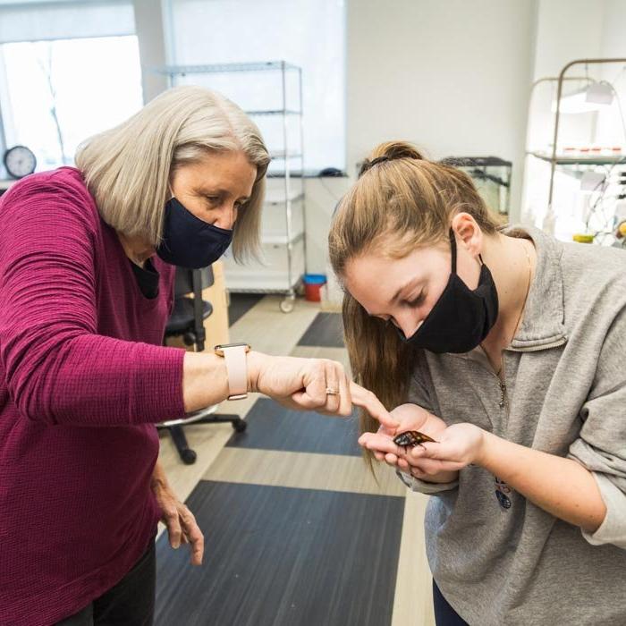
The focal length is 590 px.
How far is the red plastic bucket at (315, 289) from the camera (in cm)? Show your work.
Edge pixels: (314, 273), (314, 302)
Physical size ≈ 24.7 cm
Size in pixels = 302 - 273 = 29 px
Depth = focal length · physical size / size in pixels = 590 · 24.7 / 29 = 502.5 cm
